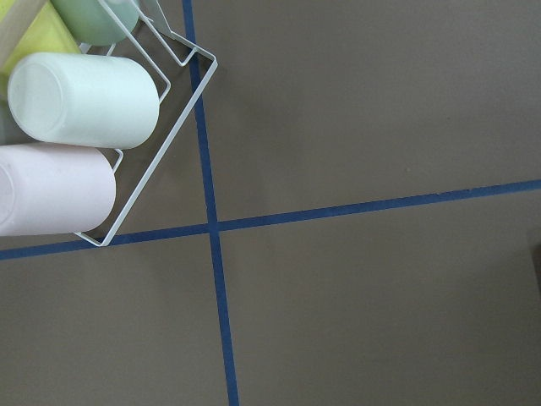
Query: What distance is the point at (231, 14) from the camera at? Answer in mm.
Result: 423
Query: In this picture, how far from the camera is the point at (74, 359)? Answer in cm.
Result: 39.2
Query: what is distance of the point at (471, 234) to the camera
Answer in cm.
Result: 40.0
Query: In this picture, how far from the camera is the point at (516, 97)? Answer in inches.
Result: 16.2
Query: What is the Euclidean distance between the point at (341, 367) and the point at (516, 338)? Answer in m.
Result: 0.177
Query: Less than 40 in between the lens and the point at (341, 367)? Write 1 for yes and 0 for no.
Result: 1
